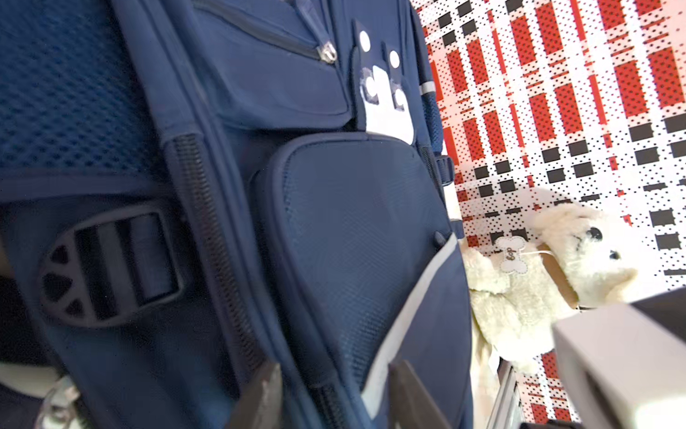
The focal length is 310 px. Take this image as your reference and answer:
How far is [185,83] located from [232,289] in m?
0.07

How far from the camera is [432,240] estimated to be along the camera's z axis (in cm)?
24.3

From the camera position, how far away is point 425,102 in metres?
0.34

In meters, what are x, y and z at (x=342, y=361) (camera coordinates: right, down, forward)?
(0.000, 0.050, 0.115)

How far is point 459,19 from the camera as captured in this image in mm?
527

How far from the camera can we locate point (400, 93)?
280 millimetres

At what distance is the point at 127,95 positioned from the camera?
9.7cm

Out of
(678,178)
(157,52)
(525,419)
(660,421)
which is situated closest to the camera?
(660,421)

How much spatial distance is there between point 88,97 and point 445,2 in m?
0.60

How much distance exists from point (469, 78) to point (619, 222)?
292mm

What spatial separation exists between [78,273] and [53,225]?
1.5 centimetres

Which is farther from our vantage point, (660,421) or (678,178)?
(678,178)

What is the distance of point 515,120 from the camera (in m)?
0.51

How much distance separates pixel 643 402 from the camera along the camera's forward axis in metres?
0.07

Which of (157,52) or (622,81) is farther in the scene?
(622,81)

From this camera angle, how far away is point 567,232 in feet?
1.37

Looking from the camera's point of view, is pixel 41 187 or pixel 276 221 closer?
pixel 41 187

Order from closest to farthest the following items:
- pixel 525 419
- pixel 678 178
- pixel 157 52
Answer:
1. pixel 157 52
2. pixel 678 178
3. pixel 525 419

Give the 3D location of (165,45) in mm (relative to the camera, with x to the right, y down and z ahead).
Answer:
(-60, -53, 100)

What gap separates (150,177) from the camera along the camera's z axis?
0.10 meters

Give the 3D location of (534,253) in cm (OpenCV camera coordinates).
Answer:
(25.8, 4.8, 43.5)

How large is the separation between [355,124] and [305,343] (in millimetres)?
141

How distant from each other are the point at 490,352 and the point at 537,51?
43.0 cm
